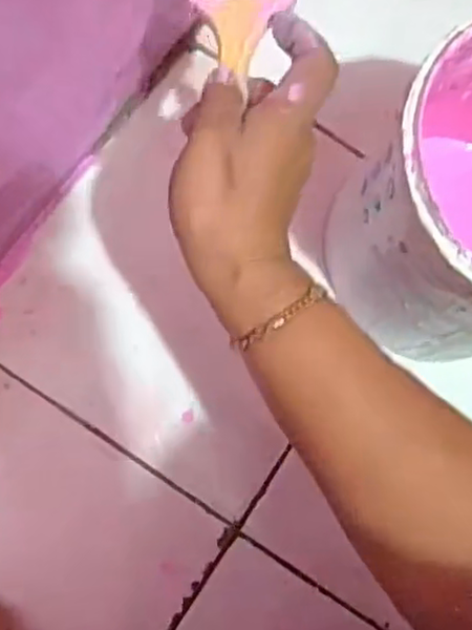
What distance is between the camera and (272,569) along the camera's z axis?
0.483 meters

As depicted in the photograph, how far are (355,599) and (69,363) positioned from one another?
25.5 cm

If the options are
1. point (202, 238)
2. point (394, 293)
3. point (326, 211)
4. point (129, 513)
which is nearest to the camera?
point (202, 238)

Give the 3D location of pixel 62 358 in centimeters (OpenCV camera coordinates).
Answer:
(-12.6, 3.2, 50.6)

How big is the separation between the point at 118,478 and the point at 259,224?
249mm

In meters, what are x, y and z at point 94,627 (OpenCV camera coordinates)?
(-0.095, 0.211, 0.464)

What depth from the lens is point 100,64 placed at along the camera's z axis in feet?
1.697

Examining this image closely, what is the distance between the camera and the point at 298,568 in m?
0.479

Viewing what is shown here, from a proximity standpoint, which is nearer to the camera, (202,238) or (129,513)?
(202,238)

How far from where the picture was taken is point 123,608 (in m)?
0.470

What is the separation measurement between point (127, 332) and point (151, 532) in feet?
0.472

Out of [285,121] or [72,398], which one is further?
[72,398]

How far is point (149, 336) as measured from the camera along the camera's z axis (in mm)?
515

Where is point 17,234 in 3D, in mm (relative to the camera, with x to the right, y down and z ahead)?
(-160, -58, 515)

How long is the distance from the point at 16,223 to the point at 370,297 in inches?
10.15

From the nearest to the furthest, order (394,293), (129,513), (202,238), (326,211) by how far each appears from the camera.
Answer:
(202,238), (394,293), (129,513), (326,211)

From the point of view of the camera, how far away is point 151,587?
47.8 cm

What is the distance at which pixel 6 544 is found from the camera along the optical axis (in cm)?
47.3

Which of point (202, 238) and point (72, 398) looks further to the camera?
point (72, 398)

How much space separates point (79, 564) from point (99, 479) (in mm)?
59

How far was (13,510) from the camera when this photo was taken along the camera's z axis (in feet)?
1.575

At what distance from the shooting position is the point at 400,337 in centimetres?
49.2

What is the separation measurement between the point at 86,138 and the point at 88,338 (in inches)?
5.86
